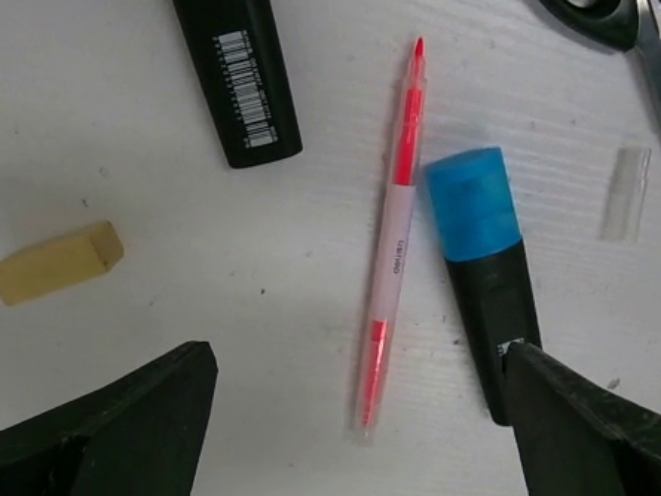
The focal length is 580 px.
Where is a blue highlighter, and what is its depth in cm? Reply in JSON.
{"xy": [468, 184], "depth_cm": 18.5}
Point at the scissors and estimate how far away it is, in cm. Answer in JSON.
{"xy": [620, 21], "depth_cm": 18.2}
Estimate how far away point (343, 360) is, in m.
0.216
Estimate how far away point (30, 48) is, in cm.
16.9
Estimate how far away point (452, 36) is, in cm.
18.3
